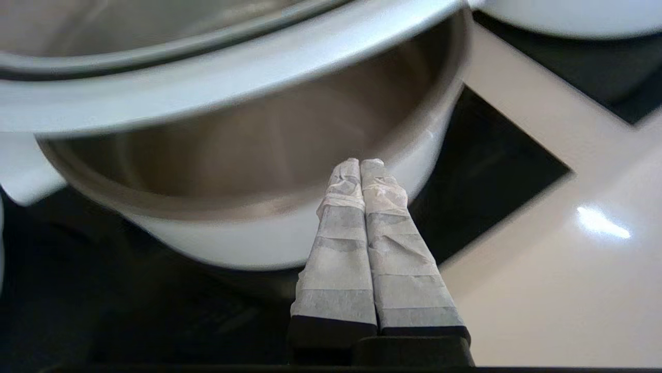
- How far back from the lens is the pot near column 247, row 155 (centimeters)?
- 32 cm
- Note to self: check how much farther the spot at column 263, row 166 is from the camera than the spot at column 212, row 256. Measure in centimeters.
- 7 cm
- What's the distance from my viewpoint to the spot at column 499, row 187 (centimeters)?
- 30 cm
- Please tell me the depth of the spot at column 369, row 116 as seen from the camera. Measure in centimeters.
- 33 cm
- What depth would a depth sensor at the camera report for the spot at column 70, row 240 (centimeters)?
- 31 cm
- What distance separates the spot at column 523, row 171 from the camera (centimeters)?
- 31 cm
